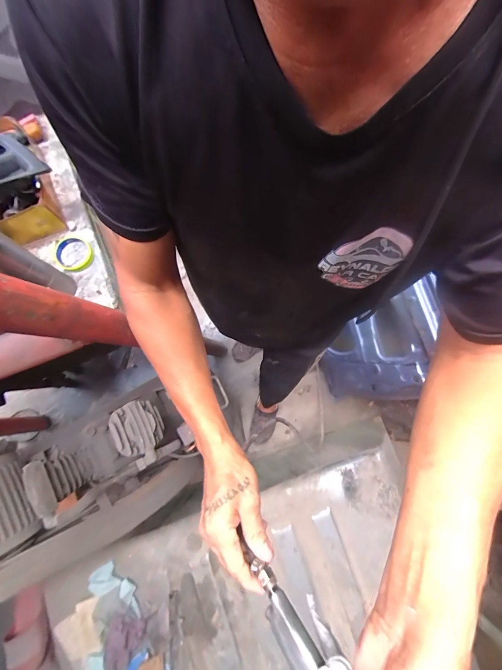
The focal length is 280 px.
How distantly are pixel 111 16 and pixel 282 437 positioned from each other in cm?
130.5

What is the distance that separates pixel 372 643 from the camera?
201mm

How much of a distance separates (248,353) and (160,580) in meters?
0.862

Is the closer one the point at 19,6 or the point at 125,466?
the point at 19,6

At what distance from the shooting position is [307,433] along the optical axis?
4.230 feet

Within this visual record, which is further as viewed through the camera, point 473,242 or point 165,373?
point 165,373

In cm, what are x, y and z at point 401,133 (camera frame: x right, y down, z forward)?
(8.8, -11.8, 16.5)

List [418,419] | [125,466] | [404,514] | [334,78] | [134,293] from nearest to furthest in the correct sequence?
[334,78] → [404,514] → [418,419] → [134,293] → [125,466]

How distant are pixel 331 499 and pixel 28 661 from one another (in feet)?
3.179

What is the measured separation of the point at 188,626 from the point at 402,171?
1.175m

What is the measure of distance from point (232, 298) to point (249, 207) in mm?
158

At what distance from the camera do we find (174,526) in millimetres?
901

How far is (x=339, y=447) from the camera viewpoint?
1.279m

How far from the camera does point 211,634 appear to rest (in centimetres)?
82.0

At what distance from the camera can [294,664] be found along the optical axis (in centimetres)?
24.6

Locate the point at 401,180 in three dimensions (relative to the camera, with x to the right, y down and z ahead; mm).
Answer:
(100, -102, 188)

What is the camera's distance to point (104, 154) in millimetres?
219

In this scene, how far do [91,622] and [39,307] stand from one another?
3.122ft

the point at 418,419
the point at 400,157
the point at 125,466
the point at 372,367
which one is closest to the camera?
the point at 400,157

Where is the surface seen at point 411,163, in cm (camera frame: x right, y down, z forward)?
(10.1, -10.8, 17.9)

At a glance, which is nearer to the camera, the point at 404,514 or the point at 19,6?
the point at 19,6

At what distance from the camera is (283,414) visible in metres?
1.306

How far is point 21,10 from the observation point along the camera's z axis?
0.163 m
